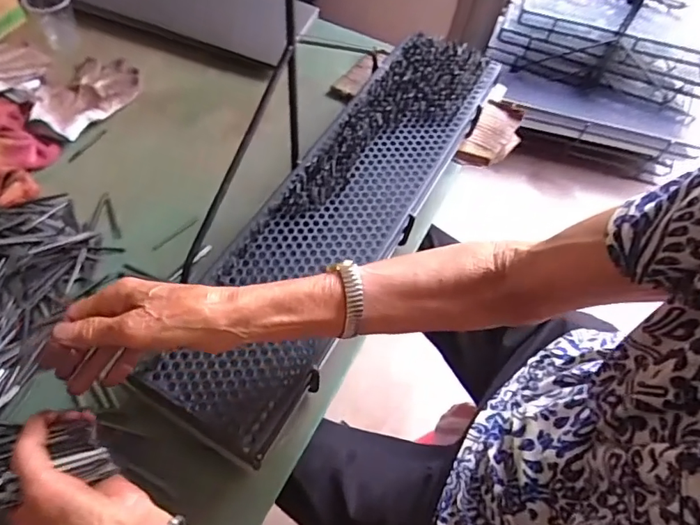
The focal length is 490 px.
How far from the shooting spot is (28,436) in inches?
13.49

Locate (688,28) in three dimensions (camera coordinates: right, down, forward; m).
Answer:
(1.005, -0.701, 1.559)

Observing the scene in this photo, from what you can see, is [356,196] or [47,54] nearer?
[356,196]

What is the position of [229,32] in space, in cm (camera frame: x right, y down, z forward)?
(-25.2, -48.0, 100.5)

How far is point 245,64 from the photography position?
76.3cm

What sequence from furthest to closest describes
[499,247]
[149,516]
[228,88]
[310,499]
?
[228,88], [310,499], [499,247], [149,516]

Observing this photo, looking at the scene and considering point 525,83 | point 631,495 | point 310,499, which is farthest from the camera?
point 525,83

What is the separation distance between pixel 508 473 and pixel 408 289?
19.8 cm

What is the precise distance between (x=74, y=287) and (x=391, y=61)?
50.3cm

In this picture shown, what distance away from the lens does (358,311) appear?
40.0cm

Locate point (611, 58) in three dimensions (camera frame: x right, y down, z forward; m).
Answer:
(0.704, -0.554, 1.395)

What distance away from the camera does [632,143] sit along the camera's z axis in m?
1.432

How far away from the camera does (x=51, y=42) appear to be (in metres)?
0.769

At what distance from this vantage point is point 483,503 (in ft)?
1.552

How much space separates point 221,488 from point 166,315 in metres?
0.205

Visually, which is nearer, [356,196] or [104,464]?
[104,464]

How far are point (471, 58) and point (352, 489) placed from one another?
0.570 m

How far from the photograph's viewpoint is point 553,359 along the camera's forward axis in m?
0.565

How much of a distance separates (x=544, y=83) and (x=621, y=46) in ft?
0.653

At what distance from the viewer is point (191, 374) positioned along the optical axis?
43.5 centimetres

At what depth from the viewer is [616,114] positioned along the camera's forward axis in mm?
1496

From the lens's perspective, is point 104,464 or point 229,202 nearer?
point 104,464

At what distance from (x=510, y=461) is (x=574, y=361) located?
0.145 meters
